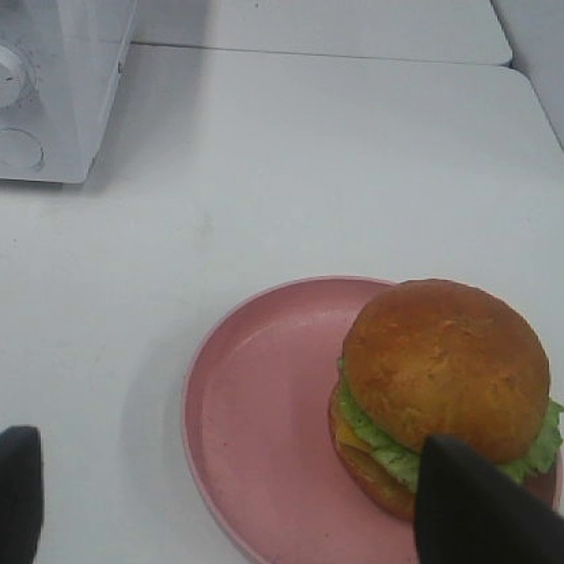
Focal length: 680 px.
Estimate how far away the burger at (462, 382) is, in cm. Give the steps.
Actual size ~ 11.5 cm
Opposite edges: (330, 427), (545, 355)
Size in the image = sqrt((545 - 330)**2 + (427 - 355)**2) = 227 px
Depth = focal length * actual size / size in the image = 680 * 11.5 / 227 = 34.4 cm
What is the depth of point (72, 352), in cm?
42.7
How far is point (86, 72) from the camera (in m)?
0.481
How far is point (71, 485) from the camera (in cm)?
37.0
